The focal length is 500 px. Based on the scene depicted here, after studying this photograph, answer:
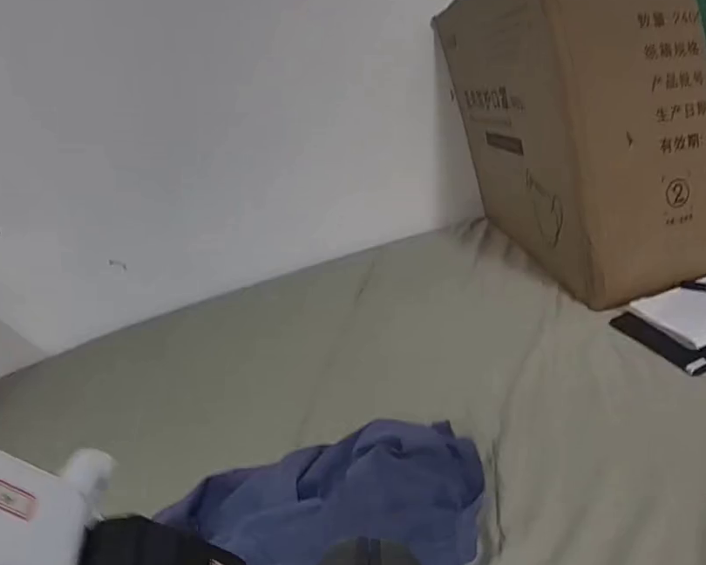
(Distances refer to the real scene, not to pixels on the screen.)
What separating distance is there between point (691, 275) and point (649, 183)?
6.37 inches

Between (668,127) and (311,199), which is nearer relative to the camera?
(668,127)

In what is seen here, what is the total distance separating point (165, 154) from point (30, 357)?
74.9 cm

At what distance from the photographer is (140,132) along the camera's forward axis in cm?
111.2

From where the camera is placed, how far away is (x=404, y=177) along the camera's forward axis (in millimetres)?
1186

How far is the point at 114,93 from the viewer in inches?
42.31

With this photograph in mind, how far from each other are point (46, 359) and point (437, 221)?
1153 millimetres

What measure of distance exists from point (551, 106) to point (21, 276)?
1350mm

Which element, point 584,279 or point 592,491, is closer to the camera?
point 592,491

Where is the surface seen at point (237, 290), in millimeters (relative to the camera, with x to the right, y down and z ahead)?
(-291, 18, 1229)

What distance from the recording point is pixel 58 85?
1052mm

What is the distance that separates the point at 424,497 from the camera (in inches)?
15.83

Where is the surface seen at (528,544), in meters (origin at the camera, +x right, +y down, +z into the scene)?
(0.138, 0.202, 0.335)

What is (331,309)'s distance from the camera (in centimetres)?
90.6

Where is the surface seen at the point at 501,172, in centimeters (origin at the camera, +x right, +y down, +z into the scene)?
(29.1, -22.2, 94.1)

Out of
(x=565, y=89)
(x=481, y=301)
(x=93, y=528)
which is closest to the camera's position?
(x=93, y=528)

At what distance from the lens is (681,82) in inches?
20.74

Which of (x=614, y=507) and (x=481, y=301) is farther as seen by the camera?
(x=481, y=301)

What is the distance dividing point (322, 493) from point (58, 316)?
3.764 ft

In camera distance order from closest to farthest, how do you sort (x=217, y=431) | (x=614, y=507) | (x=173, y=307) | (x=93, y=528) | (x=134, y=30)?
(x=93, y=528) → (x=614, y=507) → (x=217, y=431) → (x=134, y=30) → (x=173, y=307)

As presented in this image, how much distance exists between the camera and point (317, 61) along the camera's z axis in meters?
1.09

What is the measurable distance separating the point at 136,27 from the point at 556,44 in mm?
963

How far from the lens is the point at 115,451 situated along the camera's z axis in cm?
64.8
